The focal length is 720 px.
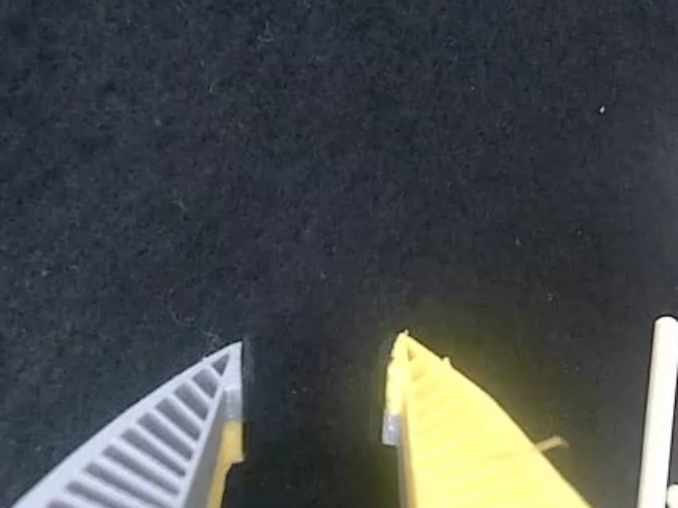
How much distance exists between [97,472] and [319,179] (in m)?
0.08

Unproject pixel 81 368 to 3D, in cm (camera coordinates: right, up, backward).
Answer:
(-5.1, -2.3, -14.3)

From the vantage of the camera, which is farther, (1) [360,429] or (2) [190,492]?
(1) [360,429]

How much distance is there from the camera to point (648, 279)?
0.557ft

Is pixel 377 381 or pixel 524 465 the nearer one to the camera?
pixel 524 465

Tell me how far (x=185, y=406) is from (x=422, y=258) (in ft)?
0.23

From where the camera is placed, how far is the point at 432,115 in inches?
6.52

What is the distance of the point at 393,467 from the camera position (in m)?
0.15

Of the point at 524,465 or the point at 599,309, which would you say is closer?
the point at 524,465

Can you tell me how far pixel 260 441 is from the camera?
148 millimetres

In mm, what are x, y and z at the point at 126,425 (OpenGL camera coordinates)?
(-31, -25, -103)

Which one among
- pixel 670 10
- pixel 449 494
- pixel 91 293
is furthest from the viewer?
pixel 670 10

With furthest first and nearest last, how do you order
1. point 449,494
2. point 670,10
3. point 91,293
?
point 670,10 > point 91,293 > point 449,494

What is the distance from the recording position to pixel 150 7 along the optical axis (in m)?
0.16

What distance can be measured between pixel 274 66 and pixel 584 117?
0.242 feet

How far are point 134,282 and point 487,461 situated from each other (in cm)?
8.1

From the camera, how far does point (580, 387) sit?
163mm

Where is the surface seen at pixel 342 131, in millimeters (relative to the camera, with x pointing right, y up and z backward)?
(1, 27, -161)

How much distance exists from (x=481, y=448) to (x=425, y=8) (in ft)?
0.35

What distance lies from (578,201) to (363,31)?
63 millimetres

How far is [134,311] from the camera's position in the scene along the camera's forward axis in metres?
0.15

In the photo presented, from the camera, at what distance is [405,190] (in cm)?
16.2

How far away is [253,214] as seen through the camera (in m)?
0.15
